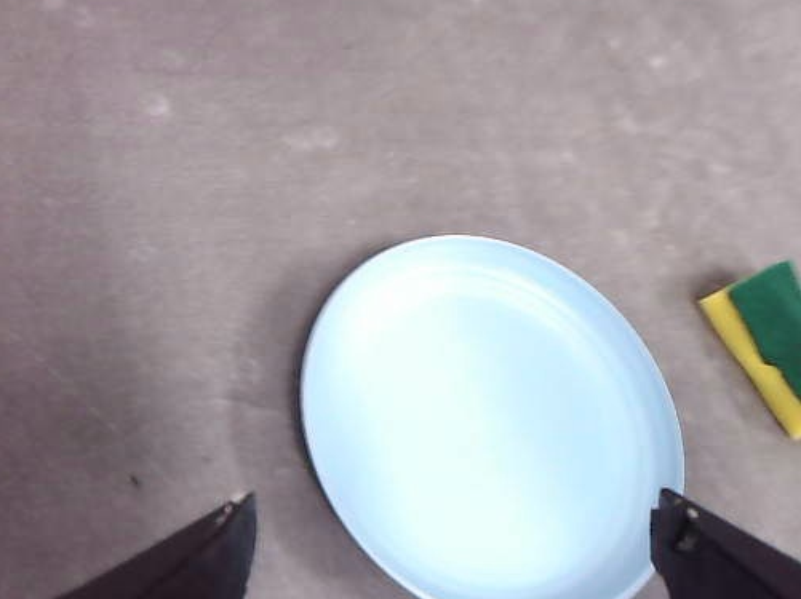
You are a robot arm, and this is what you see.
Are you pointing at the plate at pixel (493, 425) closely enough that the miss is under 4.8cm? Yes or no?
no
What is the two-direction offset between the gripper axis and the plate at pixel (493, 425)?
right by 1.8cm; down by 8.4cm
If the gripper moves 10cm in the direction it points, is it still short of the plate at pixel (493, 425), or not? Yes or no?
yes
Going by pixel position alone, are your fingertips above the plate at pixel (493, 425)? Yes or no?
no
